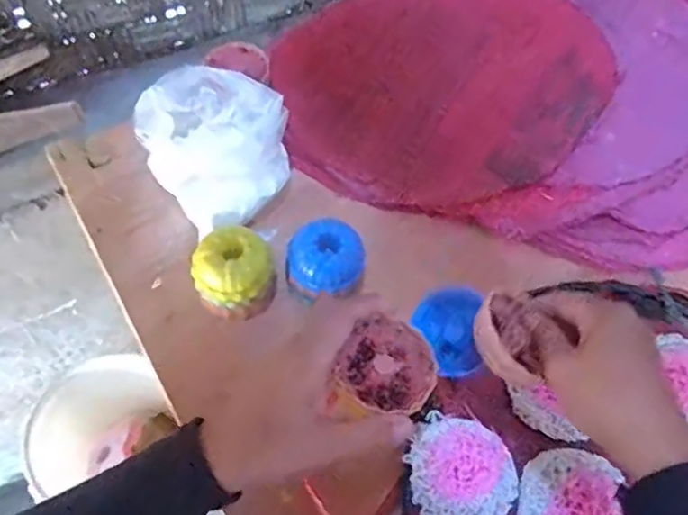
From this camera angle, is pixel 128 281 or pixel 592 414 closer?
pixel 592 414

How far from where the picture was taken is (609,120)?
599 millimetres

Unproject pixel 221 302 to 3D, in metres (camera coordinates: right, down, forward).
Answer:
(-0.092, 0.033, 0.474)

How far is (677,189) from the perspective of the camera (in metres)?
0.575

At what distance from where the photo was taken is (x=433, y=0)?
0.679m

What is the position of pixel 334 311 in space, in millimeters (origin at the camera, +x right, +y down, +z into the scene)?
(-6, 33, 386)

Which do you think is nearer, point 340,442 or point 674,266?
point 340,442

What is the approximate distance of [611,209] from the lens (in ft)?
1.816

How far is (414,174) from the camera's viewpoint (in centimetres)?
57.0

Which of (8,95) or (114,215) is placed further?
(8,95)

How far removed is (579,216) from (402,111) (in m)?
0.188

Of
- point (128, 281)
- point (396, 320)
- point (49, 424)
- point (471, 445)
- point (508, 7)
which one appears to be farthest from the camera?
point (49, 424)

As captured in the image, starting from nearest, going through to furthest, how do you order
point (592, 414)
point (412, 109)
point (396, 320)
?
1. point (592, 414)
2. point (396, 320)
3. point (412, 109)

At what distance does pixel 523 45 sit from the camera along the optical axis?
64.3 centimetres

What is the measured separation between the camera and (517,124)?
1.860 ft

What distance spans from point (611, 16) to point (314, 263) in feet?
1.485

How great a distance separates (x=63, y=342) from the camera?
0.979 metres

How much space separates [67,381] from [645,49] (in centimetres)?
86.1

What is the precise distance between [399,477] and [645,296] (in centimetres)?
25.6

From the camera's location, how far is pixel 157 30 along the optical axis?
31.34 inches

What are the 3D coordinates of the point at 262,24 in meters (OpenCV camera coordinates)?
(-0.111, -0.318, 0.864)

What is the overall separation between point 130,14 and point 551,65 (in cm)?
49.2

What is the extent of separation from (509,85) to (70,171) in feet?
1.353
